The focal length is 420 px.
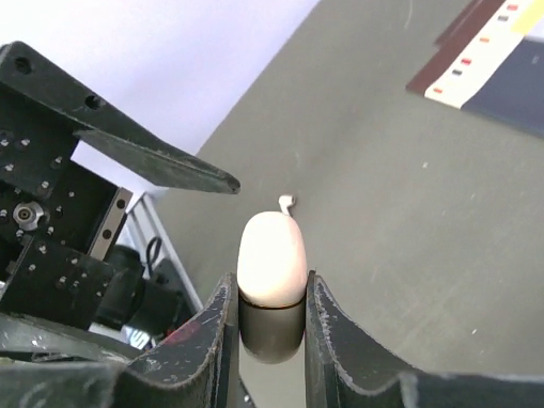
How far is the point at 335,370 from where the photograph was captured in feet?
0.23

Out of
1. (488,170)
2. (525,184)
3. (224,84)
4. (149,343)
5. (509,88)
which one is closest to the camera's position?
(525,184)

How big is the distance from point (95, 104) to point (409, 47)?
410mm

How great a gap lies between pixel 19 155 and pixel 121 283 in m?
0.27

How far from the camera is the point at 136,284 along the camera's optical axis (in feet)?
1.56

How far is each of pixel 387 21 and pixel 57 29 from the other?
1.515ft

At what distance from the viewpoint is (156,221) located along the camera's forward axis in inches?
27.75

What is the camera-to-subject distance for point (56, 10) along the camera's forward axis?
0.61 metres

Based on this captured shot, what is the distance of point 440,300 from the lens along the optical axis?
0.33 m

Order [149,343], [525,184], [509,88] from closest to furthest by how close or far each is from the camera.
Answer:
[525,184] → [509,88] → [149,343]

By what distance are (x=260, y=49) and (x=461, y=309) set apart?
1.925 feet

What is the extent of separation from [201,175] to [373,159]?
28.8 cm

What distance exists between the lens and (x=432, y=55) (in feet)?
1.55

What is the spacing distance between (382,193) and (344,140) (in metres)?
0.10

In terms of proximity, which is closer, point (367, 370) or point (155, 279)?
point (367, 370)

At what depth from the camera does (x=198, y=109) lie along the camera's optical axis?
752mm

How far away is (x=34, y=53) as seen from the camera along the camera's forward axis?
0.665ft

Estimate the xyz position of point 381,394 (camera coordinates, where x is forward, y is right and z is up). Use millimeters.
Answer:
(37, 10, -17)

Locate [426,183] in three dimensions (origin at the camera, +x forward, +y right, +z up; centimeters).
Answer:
(39.3, 14.7, 2.0)

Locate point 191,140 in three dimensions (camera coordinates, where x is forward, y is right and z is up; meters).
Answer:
(0.773, -0.145, 0.114)

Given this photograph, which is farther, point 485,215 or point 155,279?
point 155,279

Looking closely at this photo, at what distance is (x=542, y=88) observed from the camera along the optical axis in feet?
1.18
